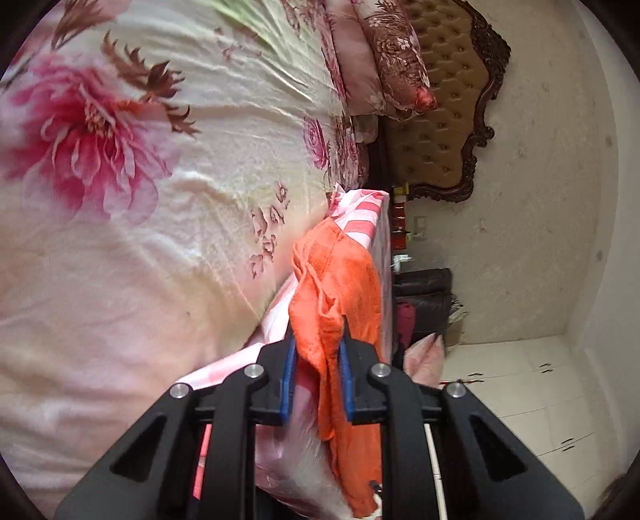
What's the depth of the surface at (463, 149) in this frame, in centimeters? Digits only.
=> 121.1
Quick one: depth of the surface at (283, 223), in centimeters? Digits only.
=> 36.2
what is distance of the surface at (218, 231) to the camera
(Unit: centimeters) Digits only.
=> 22.8
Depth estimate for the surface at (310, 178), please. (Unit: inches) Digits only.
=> 18.3
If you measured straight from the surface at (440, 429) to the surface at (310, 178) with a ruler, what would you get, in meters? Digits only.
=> 0.463
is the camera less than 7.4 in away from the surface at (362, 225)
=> no
